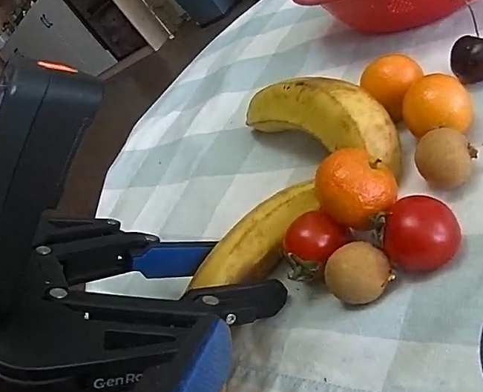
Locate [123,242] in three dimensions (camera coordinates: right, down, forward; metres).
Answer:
(-0.060, 0.023, 0.222)

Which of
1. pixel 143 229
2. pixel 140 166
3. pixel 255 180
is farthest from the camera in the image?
pixel 140 166

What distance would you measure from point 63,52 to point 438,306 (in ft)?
13.577

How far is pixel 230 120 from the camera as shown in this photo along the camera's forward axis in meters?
0.394

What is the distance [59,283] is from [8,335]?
0.130 feet

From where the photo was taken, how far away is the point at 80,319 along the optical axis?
5.77 inches

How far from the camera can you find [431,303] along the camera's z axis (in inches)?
6.31

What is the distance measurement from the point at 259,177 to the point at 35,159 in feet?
0.651

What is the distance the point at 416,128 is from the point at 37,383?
196 mm

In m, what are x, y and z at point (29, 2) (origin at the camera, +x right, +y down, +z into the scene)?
(-2.012, -1.692, 3.538)

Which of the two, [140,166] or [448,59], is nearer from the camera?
[448,59]

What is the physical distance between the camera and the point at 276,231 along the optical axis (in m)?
0.220

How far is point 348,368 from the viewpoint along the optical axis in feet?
0.543

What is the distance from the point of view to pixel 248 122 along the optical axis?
0.330 metres

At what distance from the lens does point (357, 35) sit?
0.355m

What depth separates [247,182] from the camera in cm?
30.9

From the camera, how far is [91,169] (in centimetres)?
241.9

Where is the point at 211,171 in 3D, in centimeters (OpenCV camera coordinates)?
(-2.4, -1.9, 35.2)

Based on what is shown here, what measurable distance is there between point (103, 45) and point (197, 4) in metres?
1.194

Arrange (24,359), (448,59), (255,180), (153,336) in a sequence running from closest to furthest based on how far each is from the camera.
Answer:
(24,359)
(153,336)
(448,59)
(255,180)

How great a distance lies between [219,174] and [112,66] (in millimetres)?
3614

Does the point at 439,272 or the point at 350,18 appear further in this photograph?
the point at 350,18

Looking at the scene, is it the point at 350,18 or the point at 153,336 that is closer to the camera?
the point at 153,336
